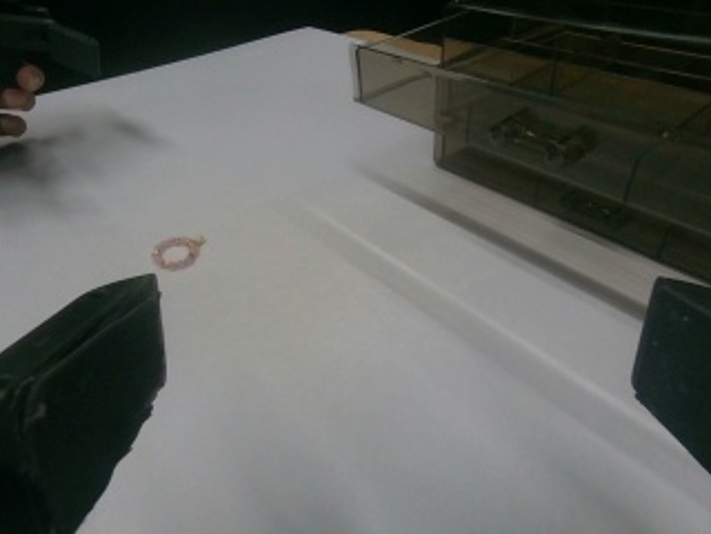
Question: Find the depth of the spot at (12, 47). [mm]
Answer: Estimated at 336 millimeters.

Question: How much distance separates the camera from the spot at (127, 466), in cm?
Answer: It's about 17.6 centimeters away.

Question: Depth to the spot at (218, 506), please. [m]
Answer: About 0.163 meters from the camera.

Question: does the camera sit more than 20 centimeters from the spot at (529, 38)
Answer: Yes

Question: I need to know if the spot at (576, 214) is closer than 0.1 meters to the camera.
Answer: No

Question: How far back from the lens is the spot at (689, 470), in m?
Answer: 0.166 meters from the camera.

